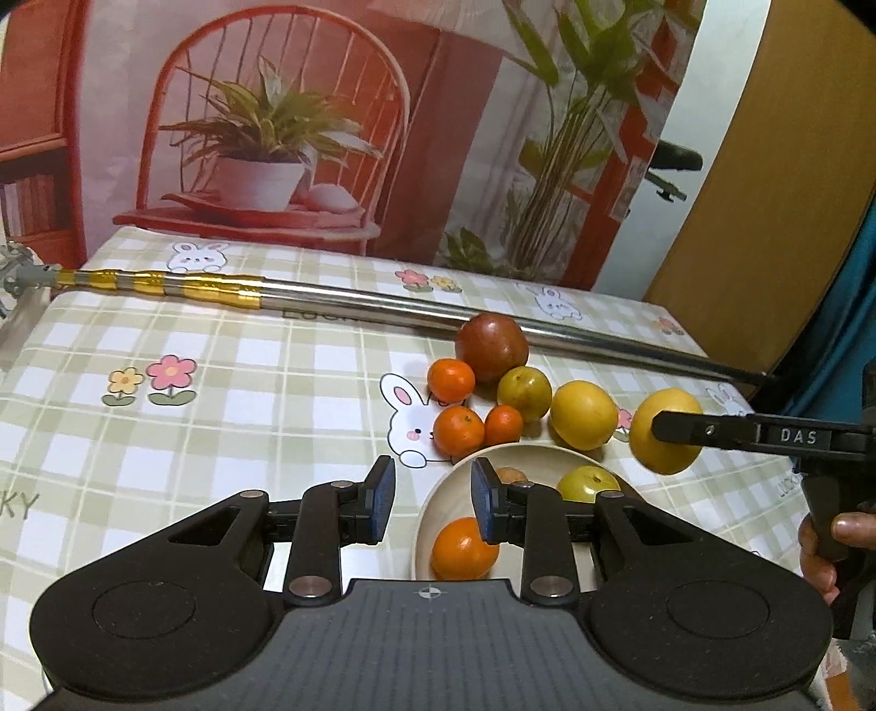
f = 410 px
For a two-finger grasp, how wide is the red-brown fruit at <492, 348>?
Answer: 2.2 inches
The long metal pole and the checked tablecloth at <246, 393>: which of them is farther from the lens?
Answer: The long metal pole
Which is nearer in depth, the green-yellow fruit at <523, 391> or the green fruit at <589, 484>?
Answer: The green fruit
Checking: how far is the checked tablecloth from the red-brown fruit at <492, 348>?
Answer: 7.7 inches
